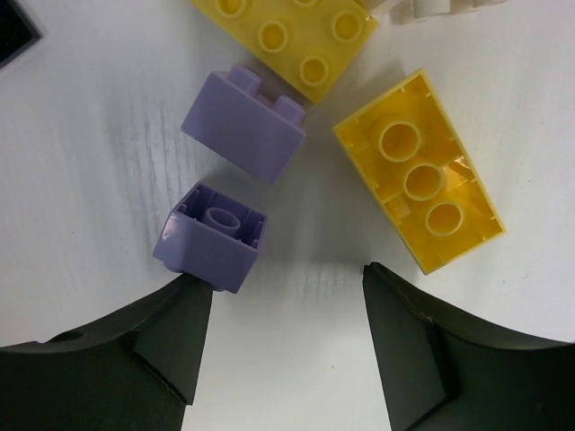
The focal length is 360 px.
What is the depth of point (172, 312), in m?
0.099
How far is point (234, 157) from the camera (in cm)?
10.4
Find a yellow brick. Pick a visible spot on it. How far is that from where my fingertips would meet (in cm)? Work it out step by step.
Where the fingertips would meet: at (287, 271), depth ≈ 14.9 cm
Yellow brick: at (402, 143), depth ≈ 11.3 cm
Forward = object depth - fingertip depth = 11.3 - 14.9 = -3.6 cm
Right of the fingertips ≈ 3.7 cm
Down from the fingertips ≈ -4.6 cm
Distance = √(forward² + right² + down²) = √((-3.6)² + 3.7² + (-4.6)²) = 6.9 cm
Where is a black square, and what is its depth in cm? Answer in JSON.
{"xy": [19, 33], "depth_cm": 11.6}
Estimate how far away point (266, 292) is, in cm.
15.6
